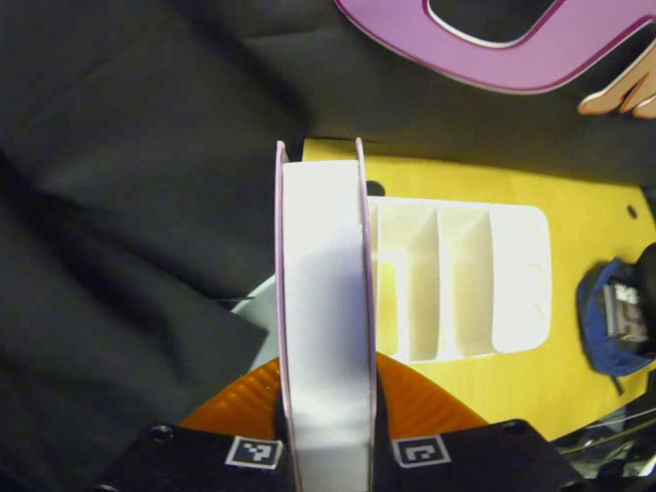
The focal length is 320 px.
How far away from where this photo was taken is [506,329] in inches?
14.87

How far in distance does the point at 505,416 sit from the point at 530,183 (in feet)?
1.961

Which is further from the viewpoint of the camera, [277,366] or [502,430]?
[277,366]

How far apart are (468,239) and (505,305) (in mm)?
140

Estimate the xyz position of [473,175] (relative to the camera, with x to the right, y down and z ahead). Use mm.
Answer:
(327, -175, 646)

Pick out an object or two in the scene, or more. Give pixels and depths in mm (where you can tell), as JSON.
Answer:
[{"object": "yellow table", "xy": [589, 206]}, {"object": "book", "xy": [326, 315], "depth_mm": 114}]

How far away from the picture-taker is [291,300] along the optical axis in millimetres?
116

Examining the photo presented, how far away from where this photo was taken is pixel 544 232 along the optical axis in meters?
0.417

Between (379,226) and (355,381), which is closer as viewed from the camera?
(355,381)

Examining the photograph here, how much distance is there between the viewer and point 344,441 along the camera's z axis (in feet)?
0.339

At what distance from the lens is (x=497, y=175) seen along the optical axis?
647mm

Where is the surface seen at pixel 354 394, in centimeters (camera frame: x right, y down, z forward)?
(1.0, 6.3, 10.8)

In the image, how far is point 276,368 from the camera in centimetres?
12.9

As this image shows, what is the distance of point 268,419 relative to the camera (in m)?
0.093

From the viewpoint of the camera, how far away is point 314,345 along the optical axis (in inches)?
4.43

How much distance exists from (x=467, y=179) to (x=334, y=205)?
620 mm

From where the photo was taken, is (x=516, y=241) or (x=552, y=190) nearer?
(x=516, y=241)

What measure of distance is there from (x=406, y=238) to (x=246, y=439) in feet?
1.504
